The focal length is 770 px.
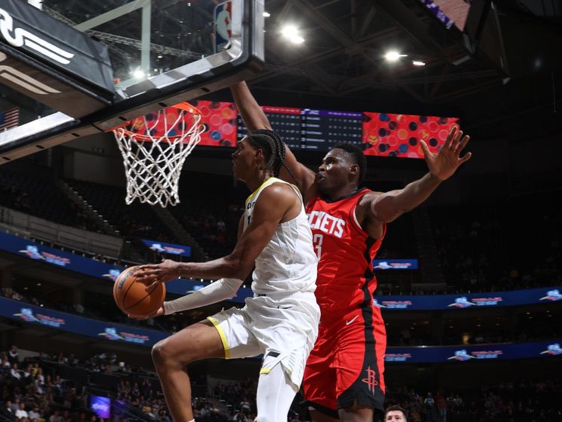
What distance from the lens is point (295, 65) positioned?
24409 mm

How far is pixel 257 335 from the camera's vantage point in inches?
153

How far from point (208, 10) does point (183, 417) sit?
221 centimetres

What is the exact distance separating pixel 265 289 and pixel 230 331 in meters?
0.30

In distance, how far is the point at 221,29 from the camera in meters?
4.21

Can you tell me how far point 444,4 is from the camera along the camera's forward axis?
398 inches

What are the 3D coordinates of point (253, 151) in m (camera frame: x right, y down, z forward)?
(-0.15, -0.32, 4.15)

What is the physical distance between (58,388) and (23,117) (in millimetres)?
13983

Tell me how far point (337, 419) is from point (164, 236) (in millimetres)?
23287

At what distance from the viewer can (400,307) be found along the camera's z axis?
87.6 ft

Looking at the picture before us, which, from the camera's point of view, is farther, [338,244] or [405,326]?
[405,326]

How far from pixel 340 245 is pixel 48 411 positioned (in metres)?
13.0

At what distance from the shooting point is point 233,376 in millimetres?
27780

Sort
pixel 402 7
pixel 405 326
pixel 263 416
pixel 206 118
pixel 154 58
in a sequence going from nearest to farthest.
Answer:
pixel 263 416 < pixel 154 58 < pixel 402 7 < pixel 206 118 < pixel 405 326

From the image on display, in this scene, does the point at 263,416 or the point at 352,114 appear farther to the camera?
the point at 352,114

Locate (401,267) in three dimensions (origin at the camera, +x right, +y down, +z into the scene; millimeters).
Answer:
(4369, 2047, 28022)

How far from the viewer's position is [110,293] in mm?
25972

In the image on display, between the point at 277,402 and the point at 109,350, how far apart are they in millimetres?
22986

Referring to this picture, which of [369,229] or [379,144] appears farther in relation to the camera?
[379,144]

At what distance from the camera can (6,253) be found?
21.6 m

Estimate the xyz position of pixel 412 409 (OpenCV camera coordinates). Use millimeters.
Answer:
(4232, 6360, 24773)

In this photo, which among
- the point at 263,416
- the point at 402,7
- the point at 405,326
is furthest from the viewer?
the point at 405,326

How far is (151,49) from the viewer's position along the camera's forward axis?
451 cm
